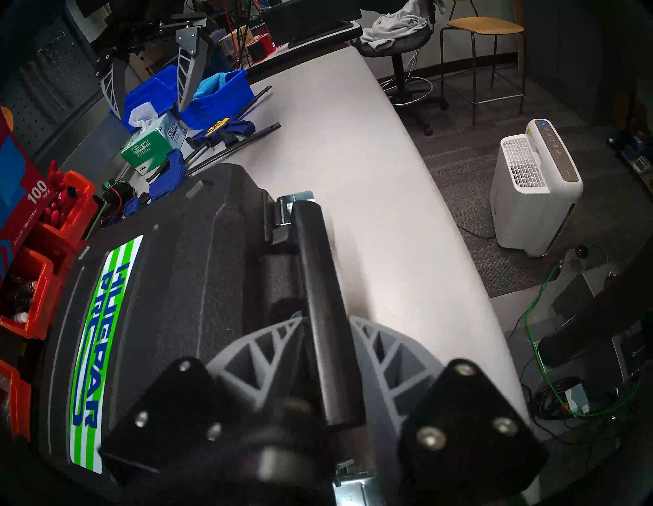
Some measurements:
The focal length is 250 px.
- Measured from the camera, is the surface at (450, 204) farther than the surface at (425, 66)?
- no
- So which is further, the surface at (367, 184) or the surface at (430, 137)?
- the surface at (430, 137)
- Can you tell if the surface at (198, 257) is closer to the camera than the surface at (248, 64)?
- yes
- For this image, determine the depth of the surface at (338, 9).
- roughly 0.678 m
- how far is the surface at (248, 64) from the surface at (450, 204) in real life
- roughly 1.137 m
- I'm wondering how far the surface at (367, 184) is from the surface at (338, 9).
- roughly 0.823 m
